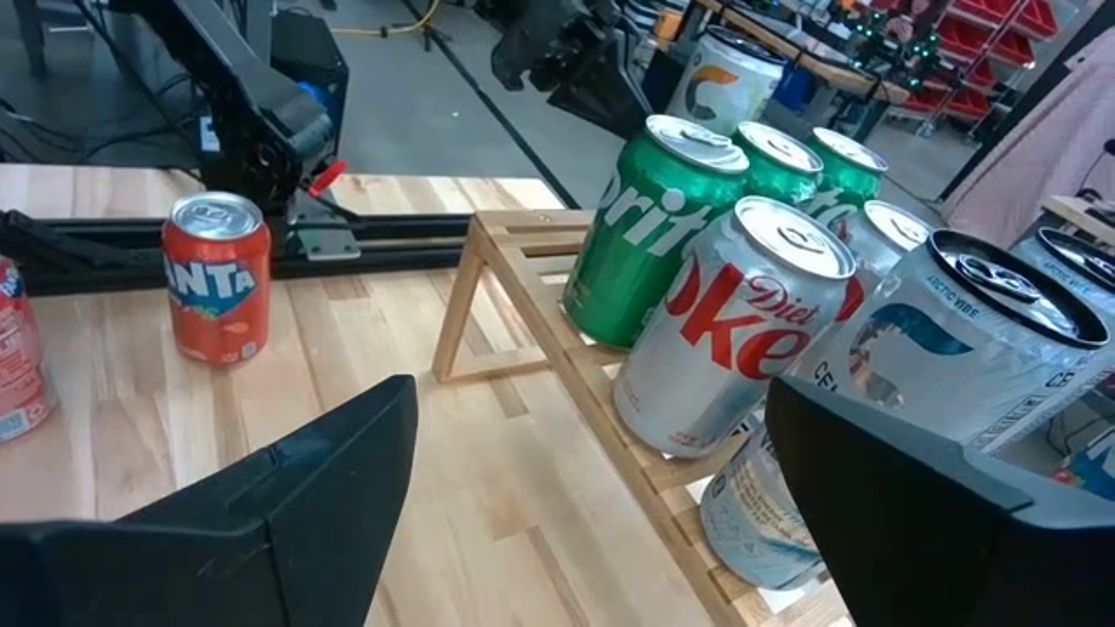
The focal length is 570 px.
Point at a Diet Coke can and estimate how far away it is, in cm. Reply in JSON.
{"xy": [741, 314], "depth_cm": 22.4}
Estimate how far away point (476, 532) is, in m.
0.40
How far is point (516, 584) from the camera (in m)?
0.38
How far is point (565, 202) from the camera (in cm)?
254.0
